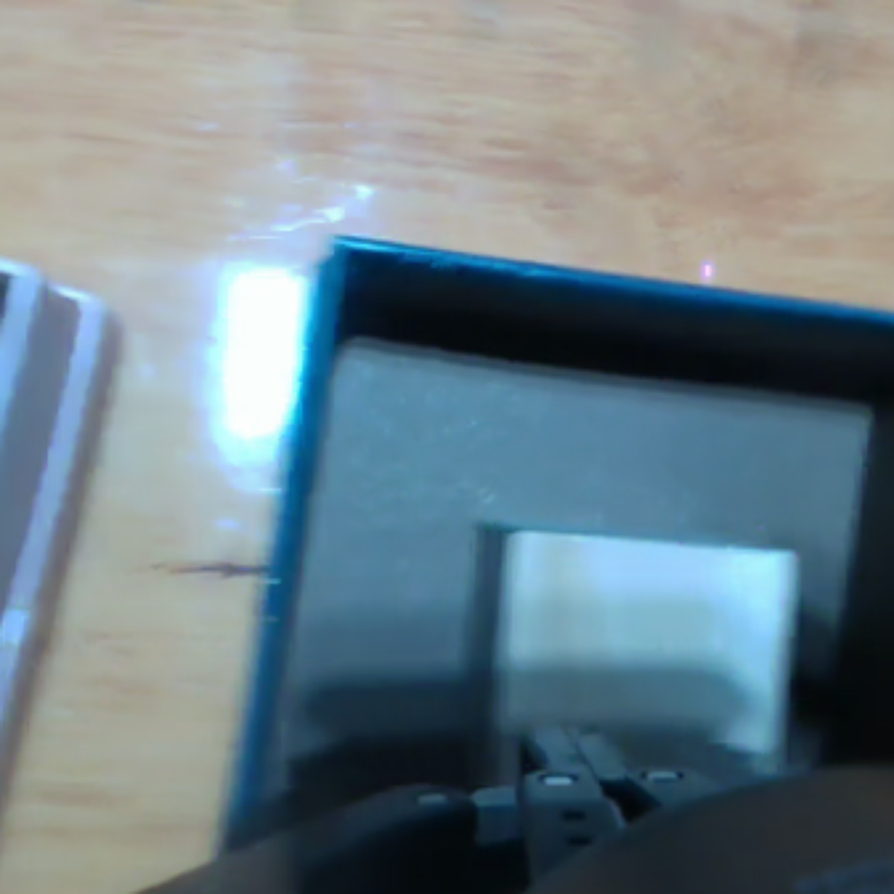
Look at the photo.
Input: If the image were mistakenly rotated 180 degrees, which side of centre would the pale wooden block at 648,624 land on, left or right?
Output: left
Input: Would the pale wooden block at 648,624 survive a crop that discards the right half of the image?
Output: no
